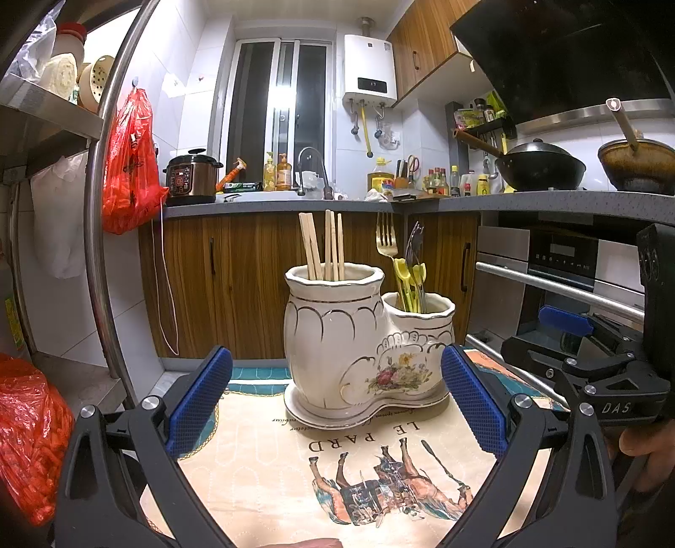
Prompt: Could you figure out which of the surface at <440, 293> and the surface at <449, 114> is farther away?
Response: The surface at <449, 114>

Prompt: Depth check: which is nearer the camera, the surface at <128, 204> or the surface at <166, 140>?
Response: The surface at <128, 204>

Prompt: how far apart the surface at <128, 204> and the surface at <550, 216>
Use cm.
Response: 121.1 centimetres

Prompt: Tell which is farther away: the surface at <482, 156> or the surface at <310, 69>.
Response: The surface at <310, 69>

Prompt: Less than 20 centimetres between the lens and the surface at <550, 216>? (yes/no)
Response: No

Prompt: Calculate the distance from the surface at <482, 156> to the surface at <440, 293>. Use cm.
Response: 94.9 centimetres

